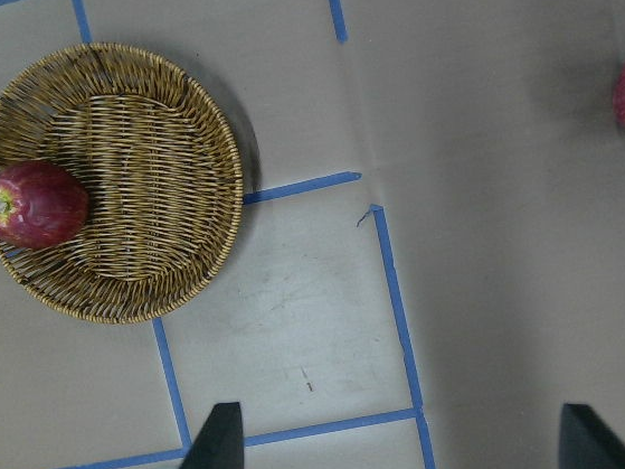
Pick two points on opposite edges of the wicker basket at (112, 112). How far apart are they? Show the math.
True size ≈ 24.2 cm
Edges: (114, 45), (114, 322)
Size in the image = 322 - 45 = 277 px
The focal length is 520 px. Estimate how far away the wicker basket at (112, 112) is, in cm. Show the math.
Distance = focal length · true size / size in the image = 520 · 24.2 / 277 = 45.4 cm
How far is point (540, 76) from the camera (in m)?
0.46
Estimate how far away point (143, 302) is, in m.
0.48
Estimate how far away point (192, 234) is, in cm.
48.8
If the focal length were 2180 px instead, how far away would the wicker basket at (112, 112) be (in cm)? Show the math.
Distance = focal length · true size / size in the image = 2180 · 24.2 / 277 = 190.5 cm
